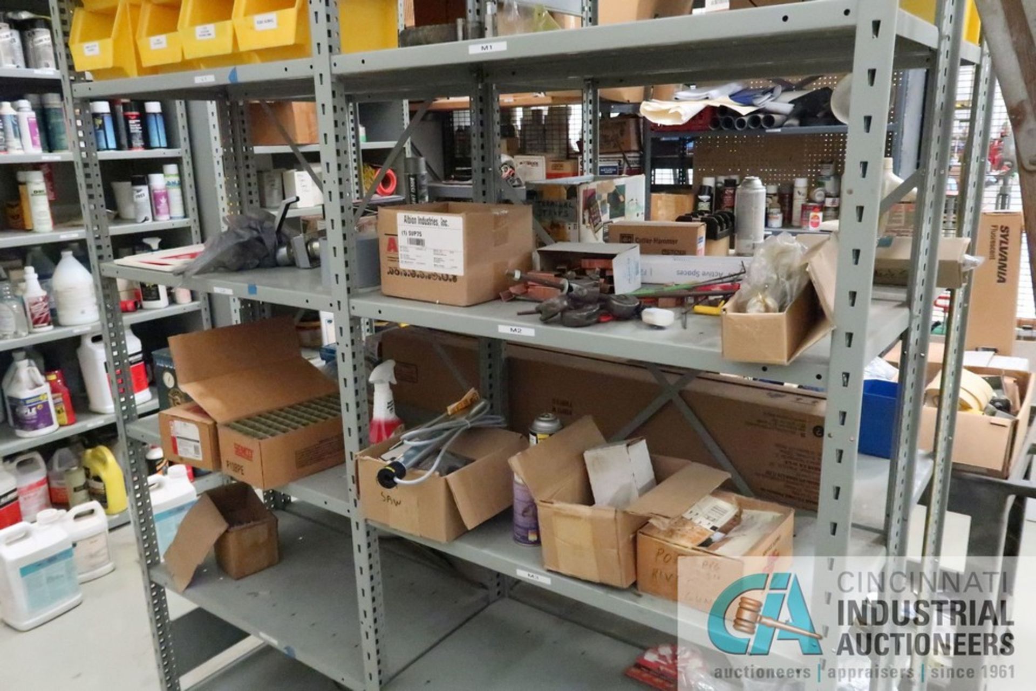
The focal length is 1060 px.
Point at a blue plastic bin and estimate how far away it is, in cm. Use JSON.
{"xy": [878, 417], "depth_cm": 185.5}
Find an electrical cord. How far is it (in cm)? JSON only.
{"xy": [434, 442], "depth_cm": 184.9}
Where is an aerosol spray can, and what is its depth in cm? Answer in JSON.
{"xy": [521, 489], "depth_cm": 173.1}
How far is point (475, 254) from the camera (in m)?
1.747
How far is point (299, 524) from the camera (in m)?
2.616
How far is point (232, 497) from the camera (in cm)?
246.2
